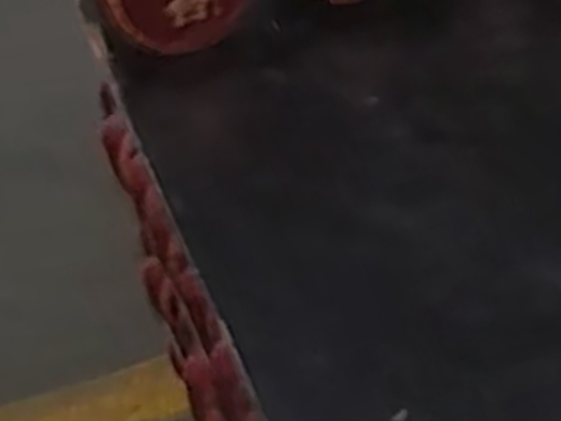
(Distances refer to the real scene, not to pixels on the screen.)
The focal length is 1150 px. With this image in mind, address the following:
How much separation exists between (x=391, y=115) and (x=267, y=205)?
4.87 inches

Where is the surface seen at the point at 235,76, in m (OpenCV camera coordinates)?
(-0.037, -0.113, 0.986)

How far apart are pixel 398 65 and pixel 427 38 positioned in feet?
0.17

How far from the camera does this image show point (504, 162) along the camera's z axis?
81.6 centimetres

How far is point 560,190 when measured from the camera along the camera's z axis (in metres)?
0.78

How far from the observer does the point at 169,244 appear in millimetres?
942

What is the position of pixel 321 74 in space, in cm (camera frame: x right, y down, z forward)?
(3.5, -11.5, 97.6)

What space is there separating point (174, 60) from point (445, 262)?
1.193 ft

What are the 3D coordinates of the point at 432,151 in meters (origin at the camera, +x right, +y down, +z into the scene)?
(0.111, -0.043, 0.832)

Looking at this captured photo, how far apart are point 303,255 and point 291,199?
2.37 inches

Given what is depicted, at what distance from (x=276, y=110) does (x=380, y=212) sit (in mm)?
168

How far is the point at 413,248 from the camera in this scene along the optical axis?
76.7 centimetres

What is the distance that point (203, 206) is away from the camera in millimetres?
851

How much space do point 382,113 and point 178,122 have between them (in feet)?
0.54

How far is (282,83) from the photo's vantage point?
97.3 centimetres

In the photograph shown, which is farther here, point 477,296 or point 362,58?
point 362,58

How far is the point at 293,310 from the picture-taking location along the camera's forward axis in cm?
74.8

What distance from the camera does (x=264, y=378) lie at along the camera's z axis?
694 millimetres

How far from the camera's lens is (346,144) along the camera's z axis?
873mm
